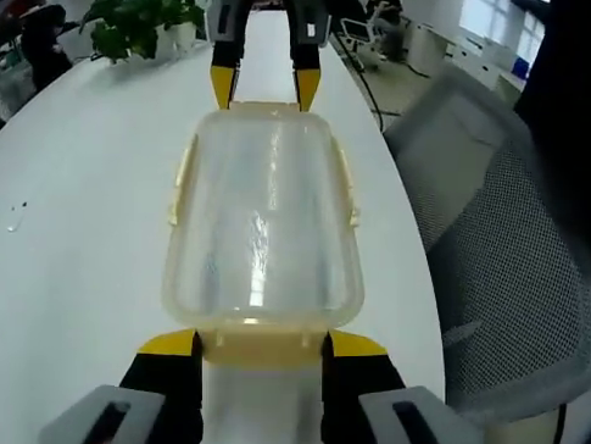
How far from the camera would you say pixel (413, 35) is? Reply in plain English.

Pixel (413, 35) appears at a camera distance of 276.2 cm.

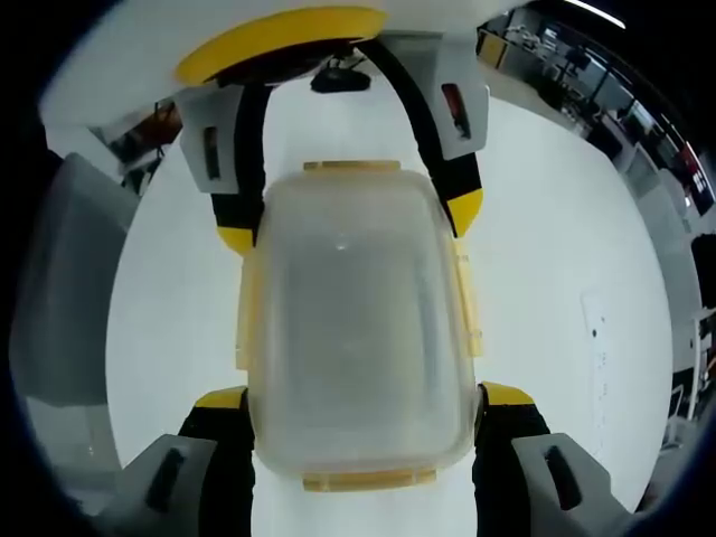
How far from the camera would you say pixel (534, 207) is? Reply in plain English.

Pixel (534, 207) appears at a camera distance of 23.8 cm.

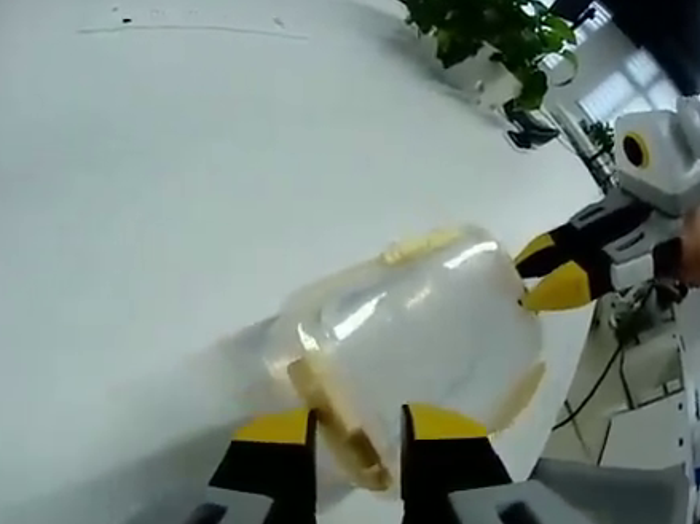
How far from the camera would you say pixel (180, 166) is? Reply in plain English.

Pixel (180, 166) appears at a camera distance of 20.2 cm.

